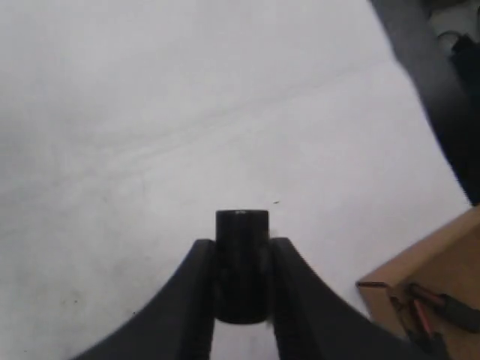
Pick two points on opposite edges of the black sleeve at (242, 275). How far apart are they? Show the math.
True size ~ 3.2 cm
Opposite edges: (242, 210), (242, 324)
Apparent size = 324 - 210 = 114 px
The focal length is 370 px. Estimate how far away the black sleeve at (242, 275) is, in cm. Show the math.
Distance = focal length * true size / apparent size = 370 * 3.2 / 114 = 10.4 cm
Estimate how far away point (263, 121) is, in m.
0.363
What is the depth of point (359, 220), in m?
0.362
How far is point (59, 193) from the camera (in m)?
0.293
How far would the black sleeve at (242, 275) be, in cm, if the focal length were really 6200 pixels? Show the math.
Distance = focal length * true size / apparent size = 6200 * 3.2 / 114 = 174.0 cm
